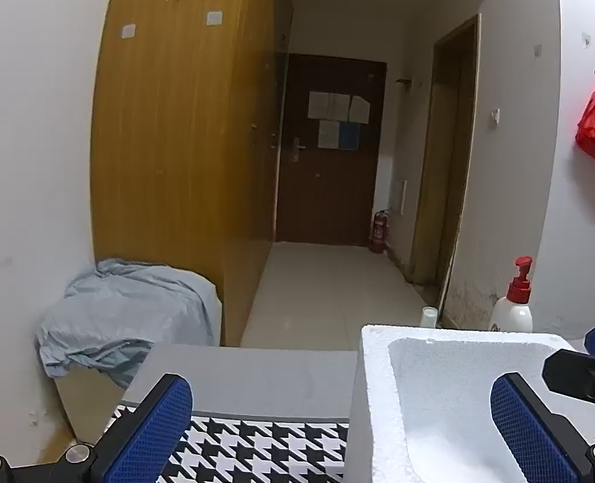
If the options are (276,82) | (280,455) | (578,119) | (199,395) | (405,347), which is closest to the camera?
(405,347)

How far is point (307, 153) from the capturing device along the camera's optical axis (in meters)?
3.728

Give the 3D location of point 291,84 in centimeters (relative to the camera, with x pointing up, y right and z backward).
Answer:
(164.0, -9.7, -355.0)

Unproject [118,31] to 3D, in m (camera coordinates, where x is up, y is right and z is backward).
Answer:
(0.847, -0.739, -1.152)

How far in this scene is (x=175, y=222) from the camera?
4.452ft

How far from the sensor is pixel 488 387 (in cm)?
24.6

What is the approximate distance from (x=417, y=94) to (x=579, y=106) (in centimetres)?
197.9

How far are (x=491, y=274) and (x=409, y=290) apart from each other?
1.186m

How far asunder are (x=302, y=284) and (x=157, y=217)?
1.641 metres

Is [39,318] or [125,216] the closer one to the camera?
[39,318]

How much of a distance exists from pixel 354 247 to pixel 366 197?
0.560 m

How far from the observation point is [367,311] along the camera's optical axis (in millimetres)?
2381

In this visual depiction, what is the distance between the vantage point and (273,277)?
2916mm

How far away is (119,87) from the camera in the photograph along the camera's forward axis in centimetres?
121.5

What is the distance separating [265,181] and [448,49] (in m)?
1.763

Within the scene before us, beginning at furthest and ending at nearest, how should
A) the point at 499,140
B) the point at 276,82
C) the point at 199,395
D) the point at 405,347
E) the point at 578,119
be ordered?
the point at 276,82 → the point at 499,140 → the point at 578,119 → the point at 199,395 → the point at 405,347

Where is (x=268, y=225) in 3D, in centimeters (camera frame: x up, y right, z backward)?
(14.4, -25.5, -323.0)

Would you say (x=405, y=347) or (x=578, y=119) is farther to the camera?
(x=578, y=119)

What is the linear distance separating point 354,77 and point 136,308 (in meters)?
3.283

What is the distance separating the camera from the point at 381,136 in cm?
366.1

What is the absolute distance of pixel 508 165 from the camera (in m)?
1.501

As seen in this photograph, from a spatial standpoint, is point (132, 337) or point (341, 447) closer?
point (341, 447)

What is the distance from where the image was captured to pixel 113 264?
1.352 m
